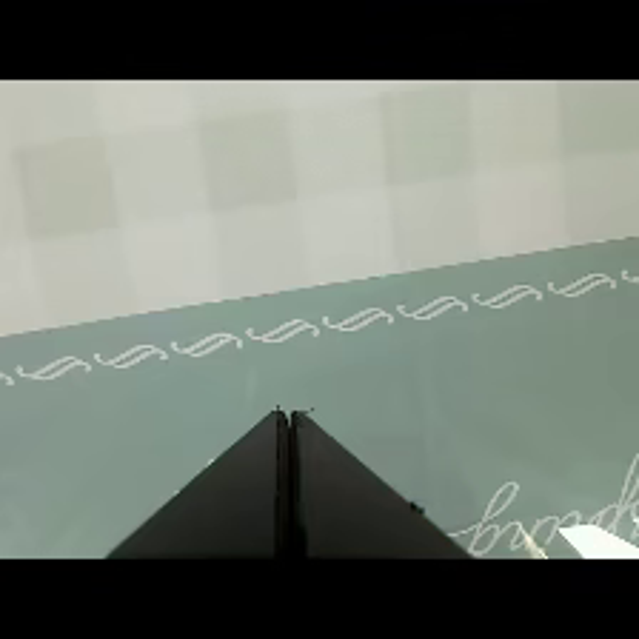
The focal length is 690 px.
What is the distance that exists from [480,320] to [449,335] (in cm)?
1.6

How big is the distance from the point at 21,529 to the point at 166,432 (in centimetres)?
8.5

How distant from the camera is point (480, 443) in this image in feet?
1.09

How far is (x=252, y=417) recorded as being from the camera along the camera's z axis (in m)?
0.32

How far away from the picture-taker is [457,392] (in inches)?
12.82

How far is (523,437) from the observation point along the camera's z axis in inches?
13.06

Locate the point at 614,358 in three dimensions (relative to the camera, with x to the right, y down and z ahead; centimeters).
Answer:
(15.1, 1.3, 32.6)

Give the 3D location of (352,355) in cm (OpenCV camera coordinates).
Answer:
(2.5, 1.1, 31.9)

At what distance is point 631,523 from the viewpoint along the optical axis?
1.127 ft

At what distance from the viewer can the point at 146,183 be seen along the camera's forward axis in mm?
298

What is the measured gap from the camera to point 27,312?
307mm

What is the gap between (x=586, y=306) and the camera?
12.62 inches

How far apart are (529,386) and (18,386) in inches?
9.40

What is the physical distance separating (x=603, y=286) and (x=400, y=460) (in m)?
0.12

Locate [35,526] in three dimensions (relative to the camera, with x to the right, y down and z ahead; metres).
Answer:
(-0.125, 0.094, 0.327)

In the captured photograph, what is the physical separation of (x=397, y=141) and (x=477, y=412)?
0.434 feet

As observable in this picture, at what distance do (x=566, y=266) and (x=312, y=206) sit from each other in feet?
0.40

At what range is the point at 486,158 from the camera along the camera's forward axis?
0.30m
